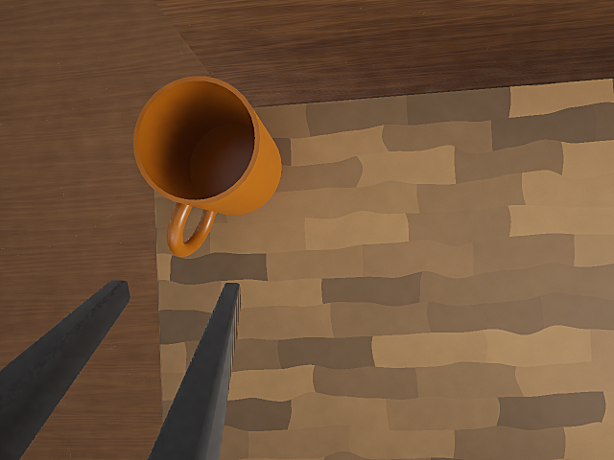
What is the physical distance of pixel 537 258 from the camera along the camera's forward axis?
0.973 ft

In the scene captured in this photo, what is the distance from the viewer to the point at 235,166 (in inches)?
12.40

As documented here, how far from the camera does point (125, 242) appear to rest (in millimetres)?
1003

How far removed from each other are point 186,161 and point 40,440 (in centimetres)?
109.7

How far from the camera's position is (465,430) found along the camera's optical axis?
296mm

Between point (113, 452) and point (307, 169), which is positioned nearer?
point (307, 169)

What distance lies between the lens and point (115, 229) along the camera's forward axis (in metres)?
1.007

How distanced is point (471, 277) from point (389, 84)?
0.393m

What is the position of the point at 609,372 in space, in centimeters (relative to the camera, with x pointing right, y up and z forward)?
(22.8, -10.7, 28.9)

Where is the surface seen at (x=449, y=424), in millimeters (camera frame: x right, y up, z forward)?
(110, -151, 298)

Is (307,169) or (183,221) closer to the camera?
(183,221)

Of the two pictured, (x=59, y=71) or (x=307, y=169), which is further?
(x=59, y=71)

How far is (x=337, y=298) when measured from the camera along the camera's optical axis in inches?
12.14

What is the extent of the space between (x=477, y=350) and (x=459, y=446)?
75 millimetres

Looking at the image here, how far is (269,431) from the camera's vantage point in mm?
309

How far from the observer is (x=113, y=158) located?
39.93 inches

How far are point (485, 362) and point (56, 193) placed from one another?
1105 millimetres

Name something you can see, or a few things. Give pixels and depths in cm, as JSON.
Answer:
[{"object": "mug", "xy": [204, 154], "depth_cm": 31.8}]
